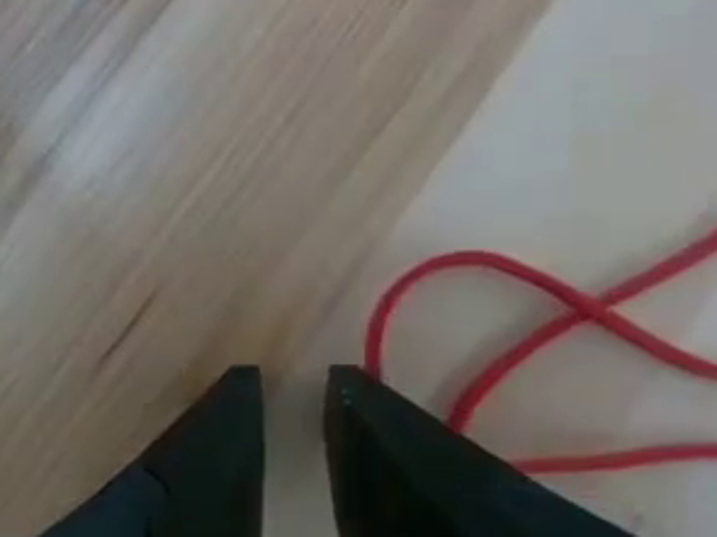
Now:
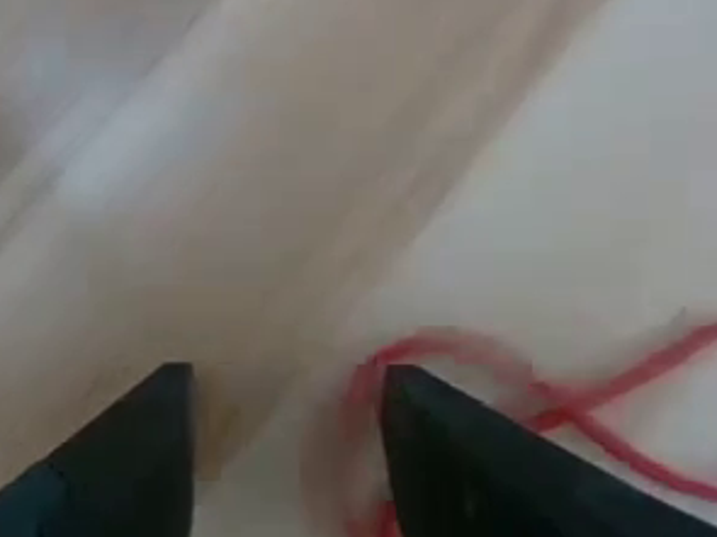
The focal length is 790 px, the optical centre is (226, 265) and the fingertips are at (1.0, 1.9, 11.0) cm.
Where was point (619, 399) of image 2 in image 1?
[651, 293]
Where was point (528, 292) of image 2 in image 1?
[554, 200]
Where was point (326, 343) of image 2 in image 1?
[354, 275]
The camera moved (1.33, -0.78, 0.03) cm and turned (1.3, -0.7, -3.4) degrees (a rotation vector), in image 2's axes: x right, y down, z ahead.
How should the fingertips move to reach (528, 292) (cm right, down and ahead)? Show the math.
Match in image 1: (554, 200)
Lens distortion: small
Without the rotation = (554, 200) rotated by (-1.3, 0.7, 3.4) degrees = (568, 238)
Shift in y = 238 - 292 = -54 px
Pixels from centre = 238 - 265 = -27 px
Depth = (focal length * move down - pixels from centre * move ahead) / shift = (790 * (-0.78) - (-27) * 0.03) / (-54) = (-616.2 - (-0.81)) / (-54) = -615.39 / (-54) = 11.4 cm
Right of the camera = (x - centre x) * depth / focal length = (528 - 226) * 11.4 / 790 = 4.4 cm
Down from the camera = (y - centre y) * depth / focal length = (292 - 265) * 11.4 / 790 = 0.4 cm
Offset = (right, down, depth) - fingertips = (4.4, 0.4, 11.4) - (1.0, 1.9, 11.0) = (3.4, -1.5, 0.4) cm
Between the fingers? maybe
